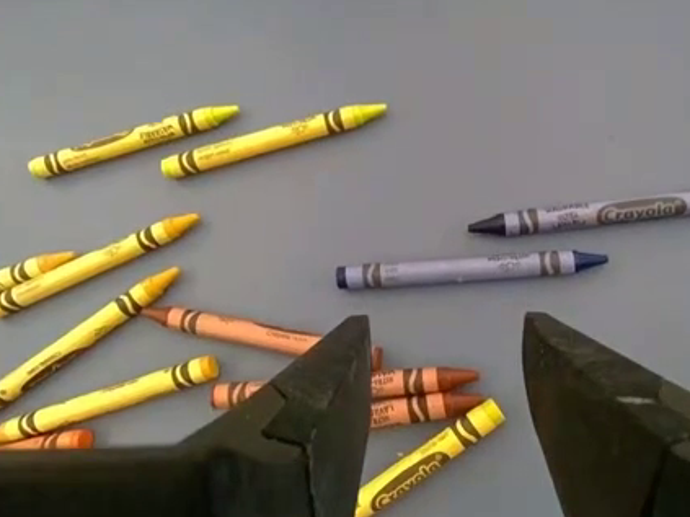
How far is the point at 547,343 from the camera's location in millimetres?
87

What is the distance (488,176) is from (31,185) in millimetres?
193

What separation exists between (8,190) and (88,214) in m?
0.044

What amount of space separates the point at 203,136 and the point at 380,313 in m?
0.107

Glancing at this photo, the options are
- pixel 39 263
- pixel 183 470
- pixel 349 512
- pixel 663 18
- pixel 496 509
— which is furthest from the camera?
pixel 39 263

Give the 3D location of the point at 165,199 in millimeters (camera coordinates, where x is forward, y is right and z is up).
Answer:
(221, -72, 24)

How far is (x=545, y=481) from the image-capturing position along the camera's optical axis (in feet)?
0.520

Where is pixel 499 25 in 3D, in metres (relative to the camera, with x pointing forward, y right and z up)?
(0.206, 0.062, 0.094)

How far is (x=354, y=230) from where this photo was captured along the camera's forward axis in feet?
0.647

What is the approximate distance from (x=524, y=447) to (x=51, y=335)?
181 mm

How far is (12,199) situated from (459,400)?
20.5 cm

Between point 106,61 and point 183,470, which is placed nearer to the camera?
point 183,470

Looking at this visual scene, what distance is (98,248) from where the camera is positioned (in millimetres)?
222

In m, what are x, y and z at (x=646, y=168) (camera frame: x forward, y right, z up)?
(0.177, 0.106, 0.032)

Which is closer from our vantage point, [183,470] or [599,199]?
[183,470]

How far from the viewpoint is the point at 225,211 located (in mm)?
213

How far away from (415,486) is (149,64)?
207 millimetres

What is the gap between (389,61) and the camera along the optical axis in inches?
8.43

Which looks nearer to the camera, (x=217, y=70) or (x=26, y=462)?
(x=26, y=462)

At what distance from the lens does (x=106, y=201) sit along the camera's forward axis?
0.747 ft

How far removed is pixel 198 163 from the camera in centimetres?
21.6

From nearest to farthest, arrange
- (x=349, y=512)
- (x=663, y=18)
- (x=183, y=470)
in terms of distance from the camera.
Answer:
(x=183, y=470) < (x=349, y=512) < (x=663, y=18)

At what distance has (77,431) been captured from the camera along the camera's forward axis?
0.645 ft
